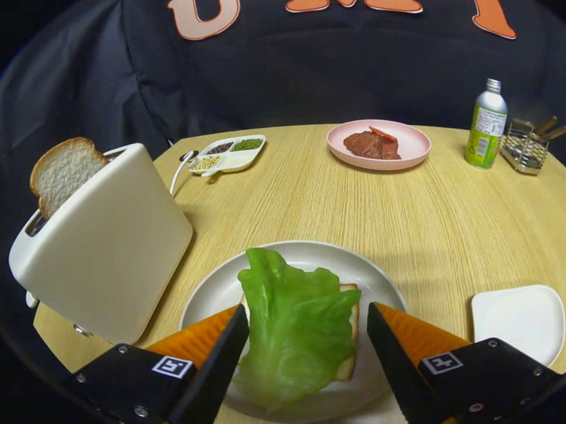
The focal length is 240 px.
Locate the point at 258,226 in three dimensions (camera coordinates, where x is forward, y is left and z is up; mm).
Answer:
(317, 33, -22)

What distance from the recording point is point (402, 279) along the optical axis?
20.8 centimetres

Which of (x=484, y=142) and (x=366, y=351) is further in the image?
(x=484, y=142)

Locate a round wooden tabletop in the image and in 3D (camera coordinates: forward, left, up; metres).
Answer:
(417,217), at (0.272, -0.172, -0.009)

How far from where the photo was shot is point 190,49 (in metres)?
0.60

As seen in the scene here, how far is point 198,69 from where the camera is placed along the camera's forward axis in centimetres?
66.5

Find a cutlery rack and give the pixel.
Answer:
[529, 146]

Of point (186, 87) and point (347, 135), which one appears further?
point (186, 87)

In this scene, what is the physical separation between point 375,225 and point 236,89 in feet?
2.27

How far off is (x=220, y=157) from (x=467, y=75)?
2.243ft

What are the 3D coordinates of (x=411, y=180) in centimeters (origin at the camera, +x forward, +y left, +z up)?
(33.7, -20.2, 5.8)

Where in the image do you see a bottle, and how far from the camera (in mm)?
(486,124), 259 mm

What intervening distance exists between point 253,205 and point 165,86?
816 millimetres

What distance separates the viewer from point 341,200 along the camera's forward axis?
33.2 cm

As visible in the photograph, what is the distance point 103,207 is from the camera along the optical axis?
0.549 ft

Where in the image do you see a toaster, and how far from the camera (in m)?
(111, 253), 0.174 m

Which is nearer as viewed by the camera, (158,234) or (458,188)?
(158,234)

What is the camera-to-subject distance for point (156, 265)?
0.23 meters

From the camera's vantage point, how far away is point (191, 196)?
1.348 feet

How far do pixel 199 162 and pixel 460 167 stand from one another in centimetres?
52.8

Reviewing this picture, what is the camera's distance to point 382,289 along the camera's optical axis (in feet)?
0.61
